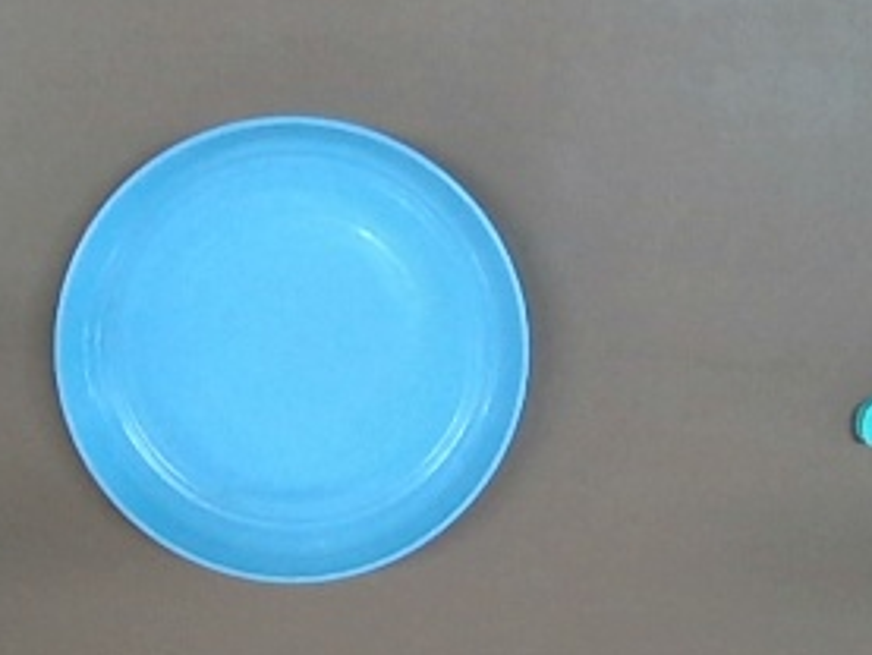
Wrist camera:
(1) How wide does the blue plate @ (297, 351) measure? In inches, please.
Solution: 7.8
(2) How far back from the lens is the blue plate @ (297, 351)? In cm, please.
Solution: 53.0
